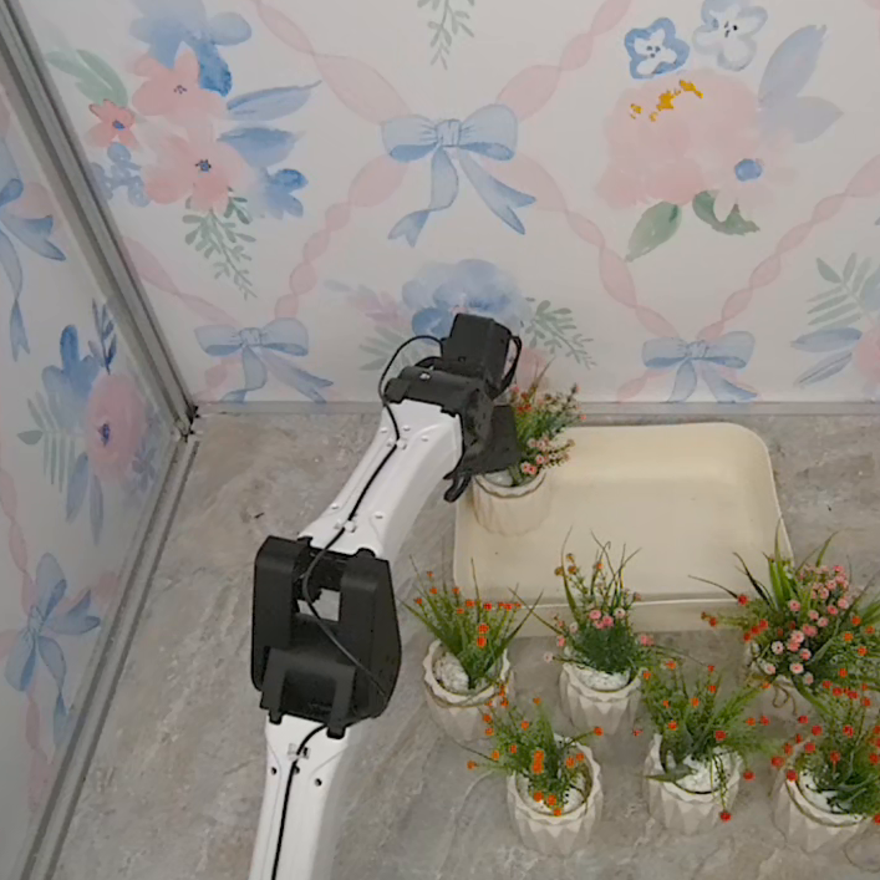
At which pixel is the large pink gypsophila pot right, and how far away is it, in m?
(807, 627), 0.851 m
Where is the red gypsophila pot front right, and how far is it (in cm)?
(859, 757), 77.5 cm
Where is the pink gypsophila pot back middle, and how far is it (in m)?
(598, 644), 0.884 m
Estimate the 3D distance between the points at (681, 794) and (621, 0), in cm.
74.1
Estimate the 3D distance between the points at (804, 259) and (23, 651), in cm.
94.6
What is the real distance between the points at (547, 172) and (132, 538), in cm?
67.8
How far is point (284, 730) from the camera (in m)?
0.66
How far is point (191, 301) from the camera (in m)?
1.14
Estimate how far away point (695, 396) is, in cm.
126.8
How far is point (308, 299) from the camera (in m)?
1.14
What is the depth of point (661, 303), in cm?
114.0
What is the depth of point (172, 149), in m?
0.99
